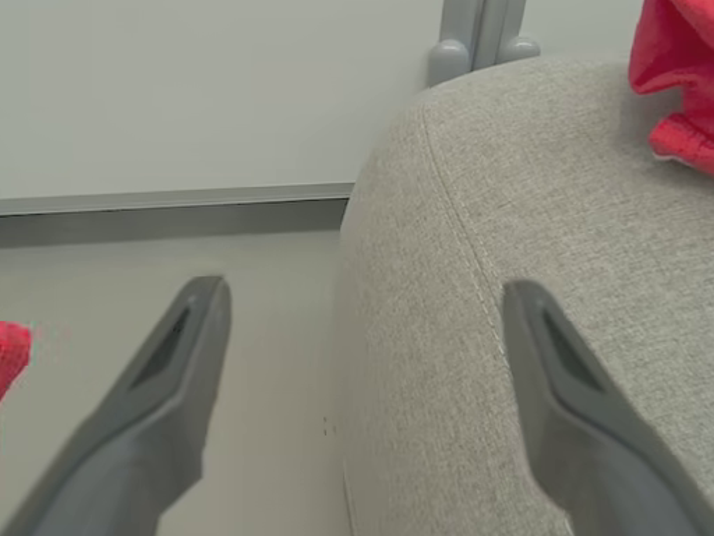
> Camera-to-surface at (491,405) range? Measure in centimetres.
Along the camera's viewing axis, the surface at (491,405) is 23cm out.
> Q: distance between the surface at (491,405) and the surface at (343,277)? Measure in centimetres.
The surface at (491,405) and the surface at (343,277) are 18cm apart.
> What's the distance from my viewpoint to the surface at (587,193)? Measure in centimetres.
Looking through the camera, the surface at (587,193) is about 28cm away.
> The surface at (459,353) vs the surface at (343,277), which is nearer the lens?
Between the surface at (459,353) and the surface at (343,277), the one closer to the camera is the surface at (459,353).
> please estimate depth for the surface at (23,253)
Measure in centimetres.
The surface at (23,253) has a depth from the camera of 74cm.
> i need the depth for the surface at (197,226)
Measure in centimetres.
The camera is separated from the surface at (197,226) by 78cm.
